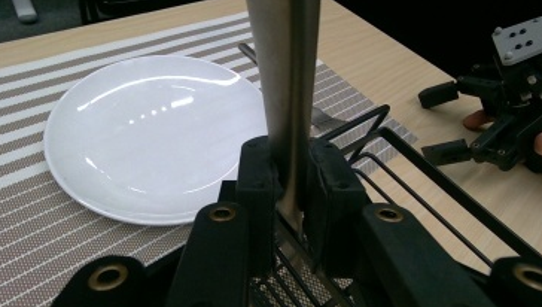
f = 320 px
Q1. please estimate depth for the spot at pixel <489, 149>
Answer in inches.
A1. 11.6 inches

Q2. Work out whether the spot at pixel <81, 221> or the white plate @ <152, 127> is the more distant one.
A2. the white plate @ <152, 127>

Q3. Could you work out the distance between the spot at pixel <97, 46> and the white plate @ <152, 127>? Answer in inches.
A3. 5.9 inches

